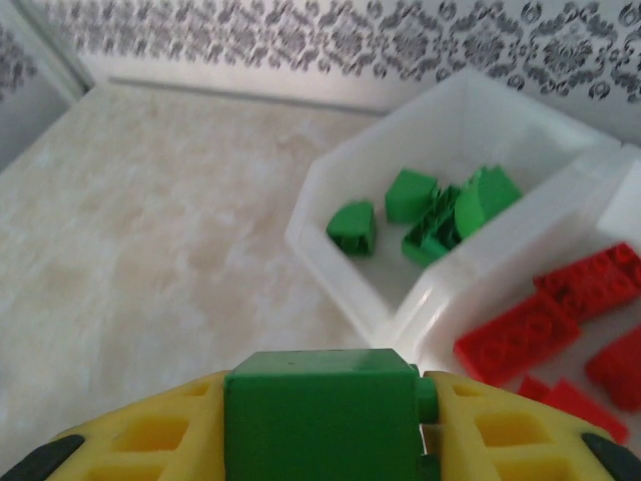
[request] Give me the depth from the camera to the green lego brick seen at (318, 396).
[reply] about 7.7 centimetres
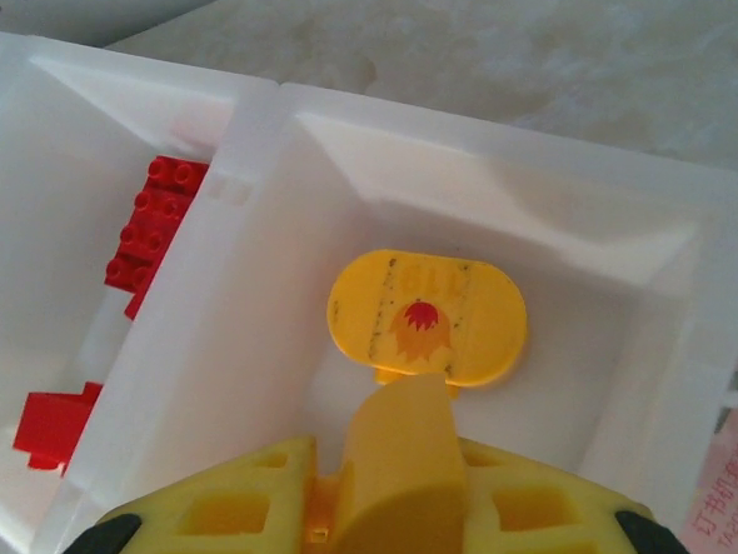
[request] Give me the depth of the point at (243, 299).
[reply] about 13.6 centimetres
